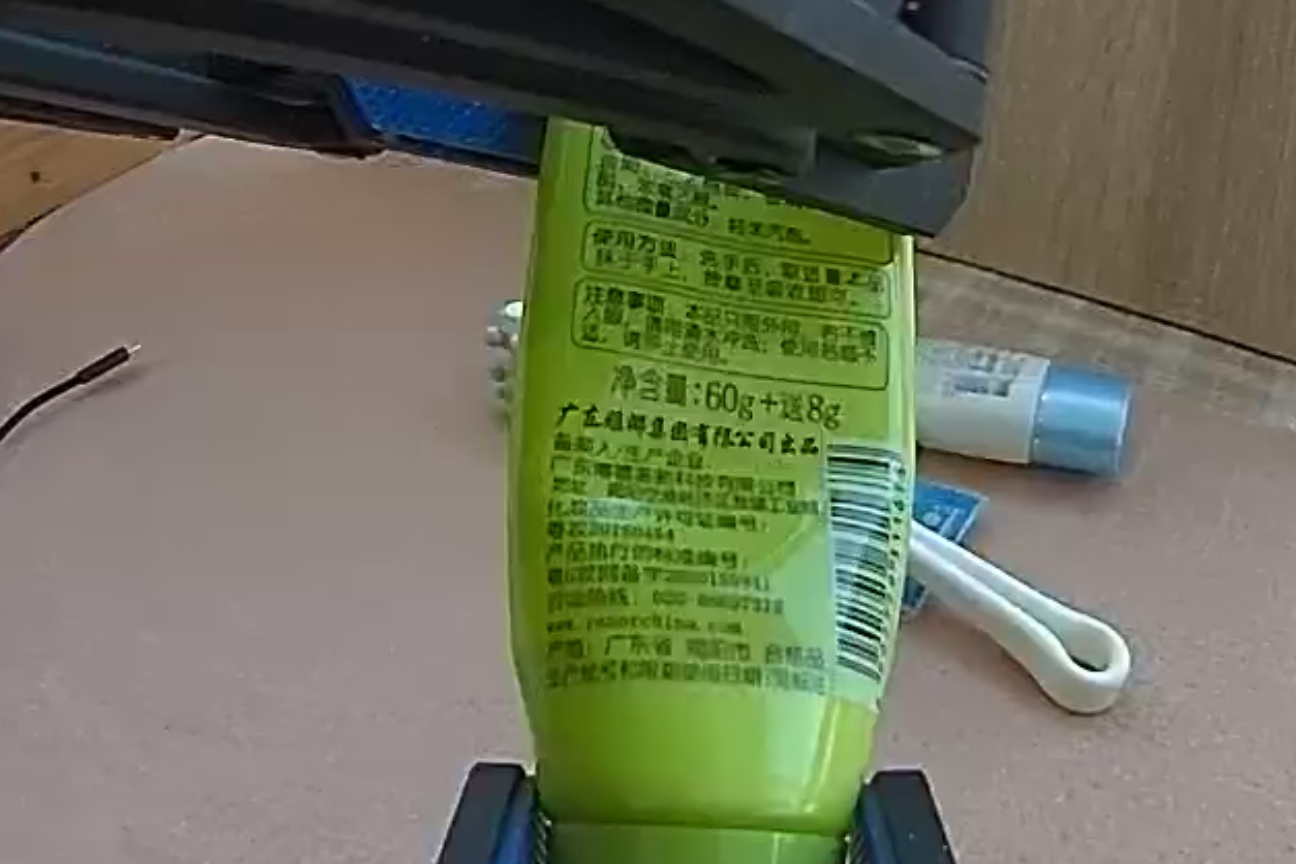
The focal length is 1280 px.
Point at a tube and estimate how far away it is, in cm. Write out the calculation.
Pixel: (720, 534)
Edge pixels: (507, 582), (906, 582)
Apparent size = 906 - 507 = 399 px
True size ~ 3.7 cm
Distance from the camera = focal length * true size / apparent size = 1280 * 3.7 / 399 = 11.9 cm
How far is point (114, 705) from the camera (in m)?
0.348
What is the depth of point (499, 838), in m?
0.105
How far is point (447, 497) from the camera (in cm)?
42.1
